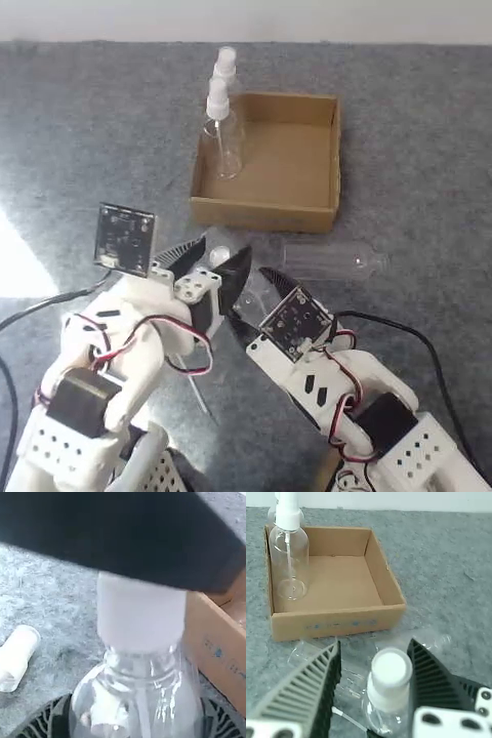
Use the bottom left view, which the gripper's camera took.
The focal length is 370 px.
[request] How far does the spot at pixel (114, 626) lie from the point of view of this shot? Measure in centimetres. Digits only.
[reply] 9.8
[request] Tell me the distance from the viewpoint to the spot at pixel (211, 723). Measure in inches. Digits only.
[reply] 4.4
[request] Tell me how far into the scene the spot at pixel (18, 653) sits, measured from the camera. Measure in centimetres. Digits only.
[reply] 21.5
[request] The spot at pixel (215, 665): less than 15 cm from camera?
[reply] no
